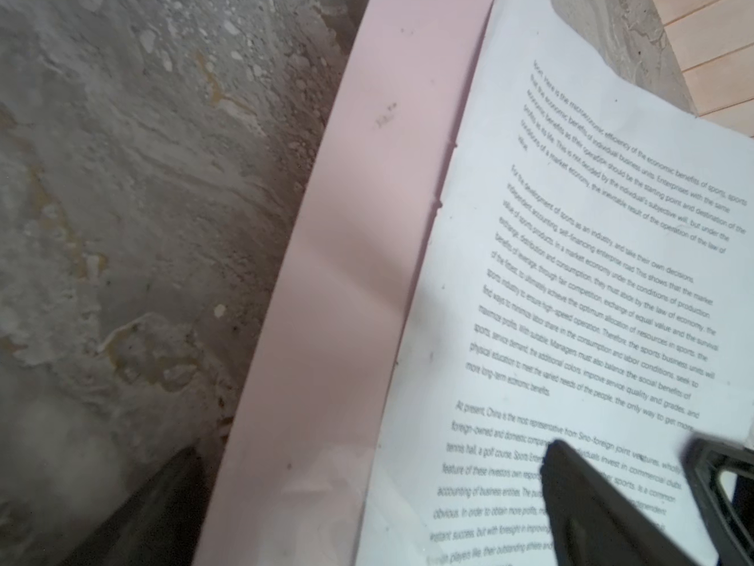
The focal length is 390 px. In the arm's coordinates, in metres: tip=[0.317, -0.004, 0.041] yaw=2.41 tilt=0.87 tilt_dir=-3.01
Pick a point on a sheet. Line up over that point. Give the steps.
Sheet: at (602, 293)
Going straight down, the gripper lands at: (306, 436)
Offset right in the image: about 0.127 m
Offset up in the image: about 0.043 m
Image right, in the arm's axes = (cos(yaw), sin(yaw)) = (cos(2.41), sin(2.41)) = (-0.744, 0.668)
Image up, in the arm's axes = (-sin(yaw), cos(yaw)) = (-0.668, -0.744)
Move = offset right * image right + offset up * image up = 0.127 * (-0.744, 0.668) + 0.043 * (-0.668, -0.744) = (-0.123, 0.053) m
New position = tip + move = (0.317, -0.004) + (-0.123, 0.053) = (0.194, 0.049) m
Distance to move = sqrt((-0.123)^2 + 0.053^2) = 0.134 m
Lined up already (within 0.02 m)? 0.134 >= 0.02, so no
